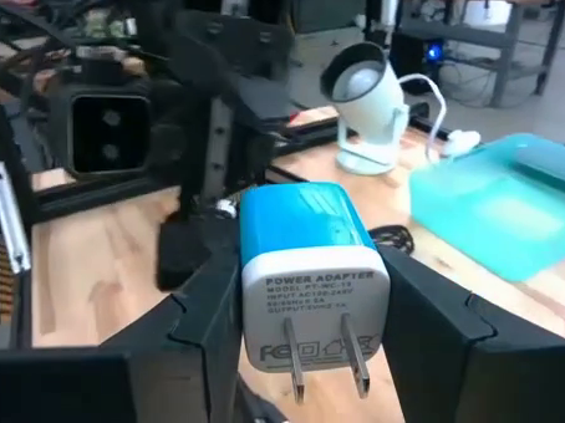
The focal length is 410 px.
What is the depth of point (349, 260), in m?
0.08
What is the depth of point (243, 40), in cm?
18.5
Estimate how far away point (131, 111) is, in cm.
21.1
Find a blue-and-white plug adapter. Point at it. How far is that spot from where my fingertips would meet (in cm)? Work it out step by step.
Where the fingertips would meet: pixel (316, 267), depth ≈ 10.9 cm
Blue-and-white plug adapter: pixel (311, 274), depth ≈ 7.8 cm
Ahead = object depth - fingertip depth = 7.8 - 10.9 = -3.1 cm
Right of the fingertips ≈ -0.4 cm
Down from the fingertips ≈ -0.4 cm
Straight-line distance = √(ahead² + right² + down²) = √((-3.1)² + (-0.4)² + (-0.4)²) = 3.2 cm
